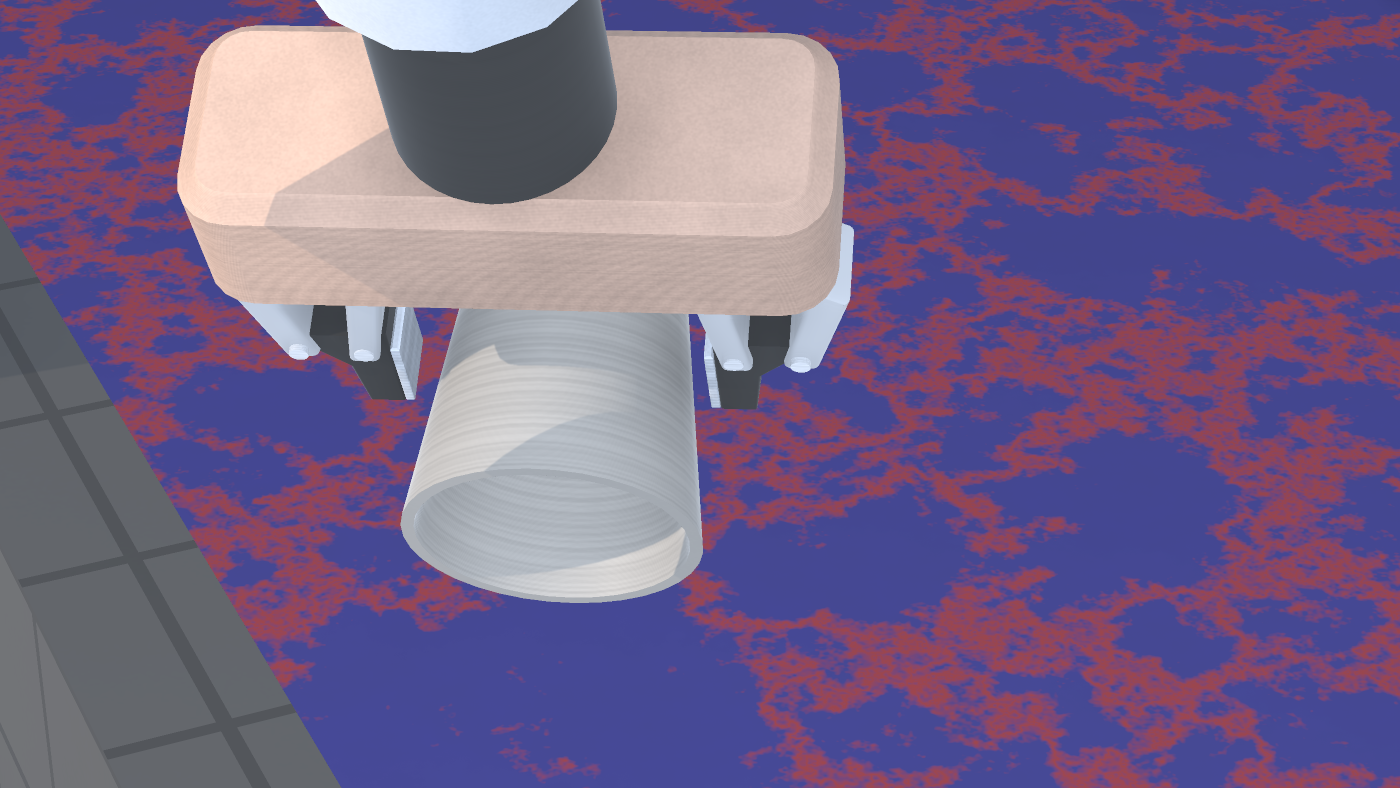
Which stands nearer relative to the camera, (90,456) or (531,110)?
(90,456)

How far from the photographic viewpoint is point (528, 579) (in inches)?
29.78

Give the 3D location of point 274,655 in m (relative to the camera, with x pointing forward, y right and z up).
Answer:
(2.604, -0.348, -0.214)

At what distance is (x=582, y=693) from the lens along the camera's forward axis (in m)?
2.562

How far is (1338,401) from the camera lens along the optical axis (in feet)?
9.772

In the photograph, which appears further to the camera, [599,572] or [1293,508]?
[1293,508]

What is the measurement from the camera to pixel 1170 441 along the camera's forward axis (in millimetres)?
2912

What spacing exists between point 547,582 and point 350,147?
0.488 feet

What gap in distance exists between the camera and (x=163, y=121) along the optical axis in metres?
3.486

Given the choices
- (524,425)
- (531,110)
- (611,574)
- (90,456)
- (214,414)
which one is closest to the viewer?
(90,456)

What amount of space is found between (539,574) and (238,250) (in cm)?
13.7

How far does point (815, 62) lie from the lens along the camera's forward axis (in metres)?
0.649

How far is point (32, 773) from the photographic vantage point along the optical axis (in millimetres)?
369

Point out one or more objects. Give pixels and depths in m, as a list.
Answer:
- cup [567,425]: 0.705 m

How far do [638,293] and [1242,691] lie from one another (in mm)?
1983

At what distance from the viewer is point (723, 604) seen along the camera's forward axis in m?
2.675

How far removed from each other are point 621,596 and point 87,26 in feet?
10.083

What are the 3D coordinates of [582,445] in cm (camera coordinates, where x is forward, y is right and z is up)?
(70.2, -2.6, -1.1)
